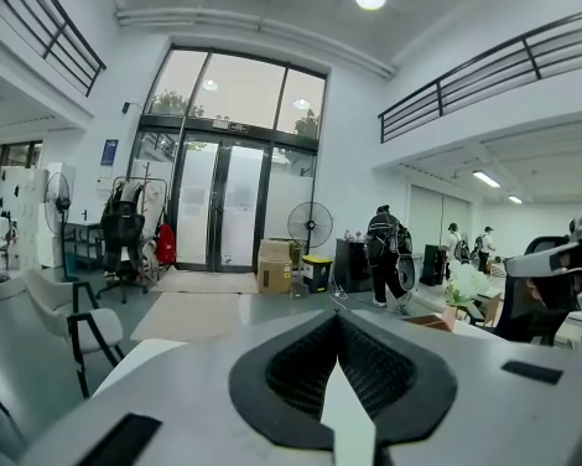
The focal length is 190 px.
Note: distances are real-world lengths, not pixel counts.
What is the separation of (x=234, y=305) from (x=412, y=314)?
235.3 centimetres

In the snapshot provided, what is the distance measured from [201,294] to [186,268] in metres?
1.020

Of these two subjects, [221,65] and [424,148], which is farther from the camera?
[221,65]

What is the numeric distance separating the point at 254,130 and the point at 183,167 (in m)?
1.403

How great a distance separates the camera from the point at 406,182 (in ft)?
12.149

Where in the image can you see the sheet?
[348, 433]

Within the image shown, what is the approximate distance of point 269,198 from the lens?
3.439m

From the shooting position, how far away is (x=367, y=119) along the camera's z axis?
333.6cm

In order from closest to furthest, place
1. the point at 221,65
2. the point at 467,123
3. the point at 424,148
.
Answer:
the point at 467,123 → the point at 424,148 → the point at 221,65

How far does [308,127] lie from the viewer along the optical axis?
3456 mm

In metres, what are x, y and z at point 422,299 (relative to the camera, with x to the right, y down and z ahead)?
(2.178, 1.188, 2.599)

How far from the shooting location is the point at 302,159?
3498 mm

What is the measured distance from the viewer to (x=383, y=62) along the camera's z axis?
2787mm

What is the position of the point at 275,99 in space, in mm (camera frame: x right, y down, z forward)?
(-410, -2616, 3256)

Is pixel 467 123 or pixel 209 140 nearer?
pixel 467 123

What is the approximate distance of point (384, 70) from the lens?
9.709ft

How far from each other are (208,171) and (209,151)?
35.7 cm

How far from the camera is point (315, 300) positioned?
8.400 ft
